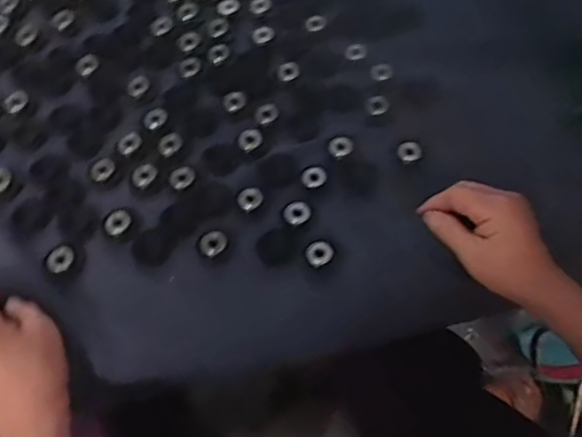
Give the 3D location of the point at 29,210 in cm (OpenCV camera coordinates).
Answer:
(-23.4, -0.7, 56.3)

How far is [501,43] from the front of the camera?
0.692 metres

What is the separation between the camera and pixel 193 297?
52.0cm

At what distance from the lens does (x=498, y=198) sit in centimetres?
48.0

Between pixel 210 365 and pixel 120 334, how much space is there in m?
0.077

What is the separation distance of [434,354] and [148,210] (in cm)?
40.6

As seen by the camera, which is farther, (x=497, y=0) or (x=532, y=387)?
(x=532, y=387)

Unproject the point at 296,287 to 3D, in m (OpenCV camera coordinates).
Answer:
(0.005, 0.058, 0.525)

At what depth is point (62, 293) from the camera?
1.710 ft

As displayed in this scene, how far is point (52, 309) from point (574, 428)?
30.35 inches

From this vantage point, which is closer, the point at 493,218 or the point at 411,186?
the point at 493,218

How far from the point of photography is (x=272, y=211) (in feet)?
1.820

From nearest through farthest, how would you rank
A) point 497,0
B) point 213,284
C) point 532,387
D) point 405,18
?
point 213,284, point 497,0, point 405,18, point 532,387

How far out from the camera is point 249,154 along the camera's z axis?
58.3 cm

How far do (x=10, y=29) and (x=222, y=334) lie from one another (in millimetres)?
415

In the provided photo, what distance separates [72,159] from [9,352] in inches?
8.14

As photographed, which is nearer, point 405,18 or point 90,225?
point 90,225

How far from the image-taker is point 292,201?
1.843ft

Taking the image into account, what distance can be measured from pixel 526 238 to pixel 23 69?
1.697ft

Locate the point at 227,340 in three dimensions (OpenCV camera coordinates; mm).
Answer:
(-52, 100, 514)

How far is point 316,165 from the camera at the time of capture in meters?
0.571

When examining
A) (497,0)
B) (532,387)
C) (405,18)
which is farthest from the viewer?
(532,387)

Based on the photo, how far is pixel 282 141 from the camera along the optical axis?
1.925 ft
